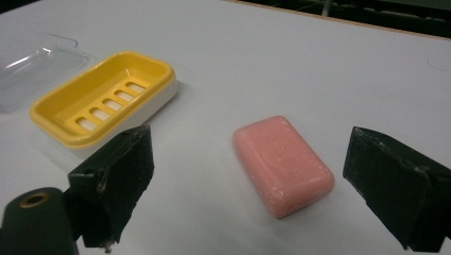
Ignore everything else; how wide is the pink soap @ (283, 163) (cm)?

Somewhere near 5.3cm.

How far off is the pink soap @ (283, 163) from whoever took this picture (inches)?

It's roughly 6.9in from the lens.

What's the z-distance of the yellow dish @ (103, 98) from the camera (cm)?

26.2cm from the camera.

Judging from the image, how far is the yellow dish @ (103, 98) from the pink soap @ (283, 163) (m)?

Best guess: 0.211m.

